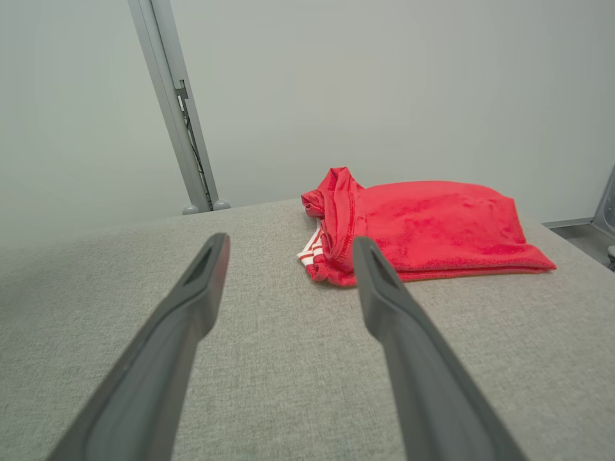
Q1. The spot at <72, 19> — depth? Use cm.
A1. 49.2 cm

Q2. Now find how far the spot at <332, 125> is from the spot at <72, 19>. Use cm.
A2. 49.5 cm

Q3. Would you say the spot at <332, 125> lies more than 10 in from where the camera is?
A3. yes

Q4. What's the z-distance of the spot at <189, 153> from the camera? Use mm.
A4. 642 mm

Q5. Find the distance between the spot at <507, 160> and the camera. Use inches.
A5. 28.4 in

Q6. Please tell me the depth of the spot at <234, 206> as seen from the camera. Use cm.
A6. 71.0 cm

